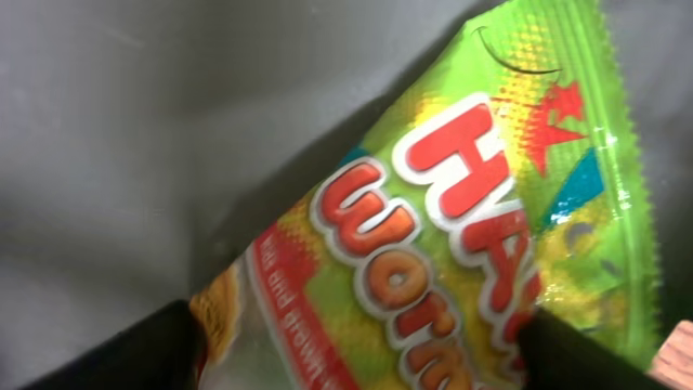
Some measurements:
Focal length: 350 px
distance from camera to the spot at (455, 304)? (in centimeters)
I'd say 7.4 cm.
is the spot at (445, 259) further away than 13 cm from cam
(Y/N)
N
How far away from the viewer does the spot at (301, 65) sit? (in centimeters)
The depth is 8.2 cm.
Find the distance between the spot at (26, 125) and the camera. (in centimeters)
About 8.2 cm from the camera.
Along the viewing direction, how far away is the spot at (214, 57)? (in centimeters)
Roughly 8.1 cm from the viewpoint.
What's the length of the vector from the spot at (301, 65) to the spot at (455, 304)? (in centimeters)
Around 6.4 cm.
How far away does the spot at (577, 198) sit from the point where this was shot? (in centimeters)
That's 8.6 cm.
